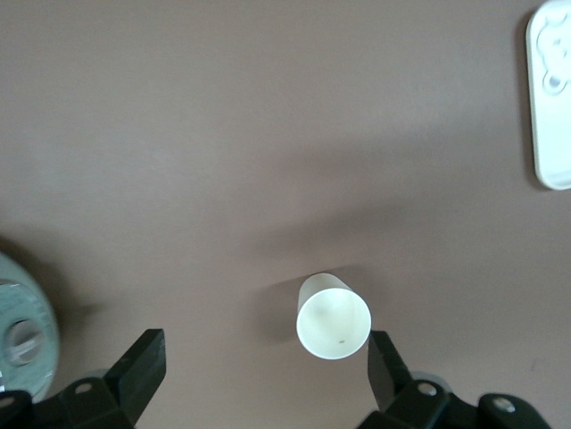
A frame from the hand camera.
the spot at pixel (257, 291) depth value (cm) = 42.0
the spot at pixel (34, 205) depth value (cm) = 37.6
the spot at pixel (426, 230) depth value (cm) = 43.3
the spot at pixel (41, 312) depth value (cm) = 34.4
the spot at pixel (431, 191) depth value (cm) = 42.7
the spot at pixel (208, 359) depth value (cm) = 42.6
